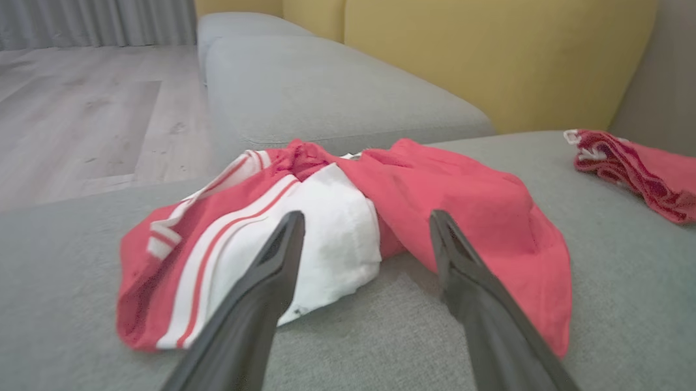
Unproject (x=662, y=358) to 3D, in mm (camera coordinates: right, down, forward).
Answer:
(183, 96, 167)

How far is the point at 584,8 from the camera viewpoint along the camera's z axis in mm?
551

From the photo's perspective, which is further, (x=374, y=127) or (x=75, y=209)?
(x=374, y=127)

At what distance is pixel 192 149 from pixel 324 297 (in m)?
1.18

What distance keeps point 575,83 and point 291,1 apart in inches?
79.80

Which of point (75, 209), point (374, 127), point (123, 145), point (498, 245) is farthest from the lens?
point (123, 145)

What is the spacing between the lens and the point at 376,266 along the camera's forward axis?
0.647ft

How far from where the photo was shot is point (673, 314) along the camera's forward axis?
19.3 cm

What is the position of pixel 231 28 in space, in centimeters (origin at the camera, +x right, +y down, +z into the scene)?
(-54.2, -78.2, 150.8)

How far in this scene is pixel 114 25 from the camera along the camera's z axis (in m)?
2.74

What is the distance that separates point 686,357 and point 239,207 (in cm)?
30.0

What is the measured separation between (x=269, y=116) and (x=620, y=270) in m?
0.51

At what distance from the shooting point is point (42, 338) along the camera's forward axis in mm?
166

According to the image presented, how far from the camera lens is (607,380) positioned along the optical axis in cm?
15.7

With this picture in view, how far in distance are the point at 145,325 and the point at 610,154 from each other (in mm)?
443

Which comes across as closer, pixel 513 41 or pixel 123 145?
pixel 513 41

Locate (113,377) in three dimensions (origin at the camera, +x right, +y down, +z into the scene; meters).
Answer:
(-0.110, 0.086, 0.150)

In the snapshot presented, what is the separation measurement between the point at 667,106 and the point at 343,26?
4.166 ft

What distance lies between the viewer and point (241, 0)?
229.3 centimetres

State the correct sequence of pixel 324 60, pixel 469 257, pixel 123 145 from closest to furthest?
pixel 469 257 → pixel 324 60 → pixel 123 145

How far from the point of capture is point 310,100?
60.3cm

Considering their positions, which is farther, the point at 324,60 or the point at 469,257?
the point at 324,60

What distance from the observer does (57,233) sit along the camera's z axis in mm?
245
